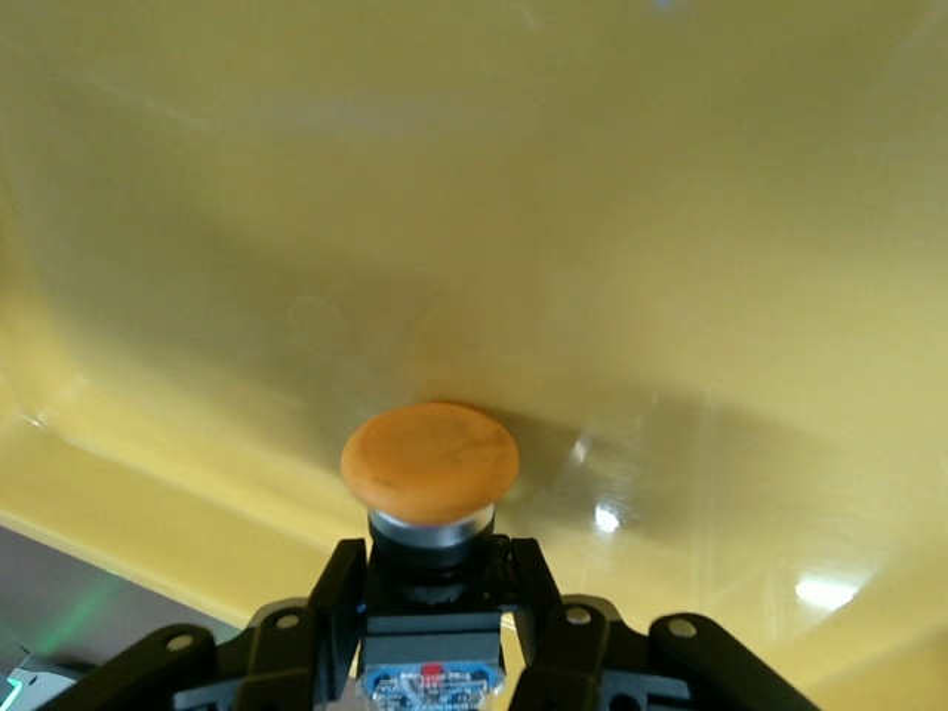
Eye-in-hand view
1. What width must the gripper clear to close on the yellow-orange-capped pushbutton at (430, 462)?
0.040m
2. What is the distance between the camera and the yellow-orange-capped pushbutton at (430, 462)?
0.124m
